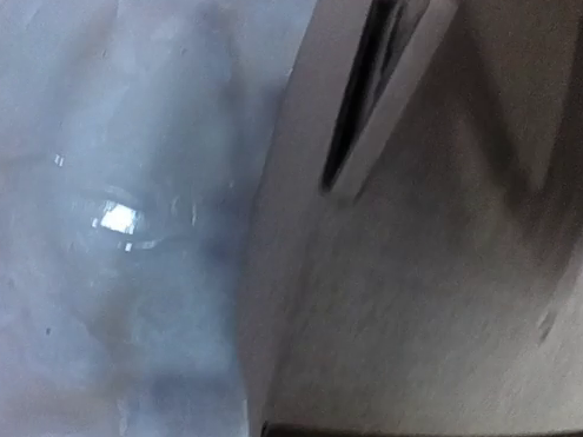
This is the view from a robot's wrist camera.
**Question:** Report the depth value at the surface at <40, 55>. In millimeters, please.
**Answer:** 101 millimeters

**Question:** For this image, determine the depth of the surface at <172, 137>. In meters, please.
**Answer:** 0.110 meters

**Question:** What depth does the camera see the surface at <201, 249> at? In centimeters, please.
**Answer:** 11.4 centimeters

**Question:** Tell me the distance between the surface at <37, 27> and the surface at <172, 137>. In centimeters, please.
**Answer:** 5.7 centimeters

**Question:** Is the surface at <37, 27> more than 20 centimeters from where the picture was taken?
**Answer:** No

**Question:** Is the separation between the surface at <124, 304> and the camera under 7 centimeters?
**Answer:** No

